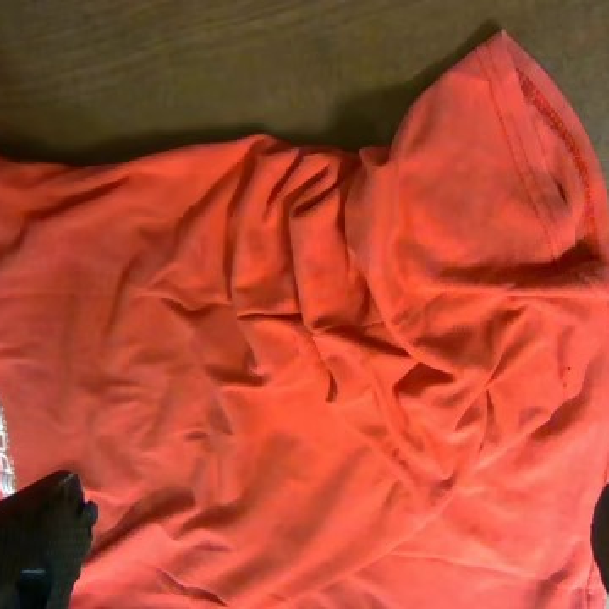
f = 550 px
Say whether the arm needs to shift left or right to align with the sleeve near column 532, row 154.
(A) right (B) left
Answer:
(A)
Along the gripper's pointing direction, how far is the fingertip plane from the sleeve near column 532, row 154?
(A) 8.2 inches (B) 4.1 inches
Answer:
(A)
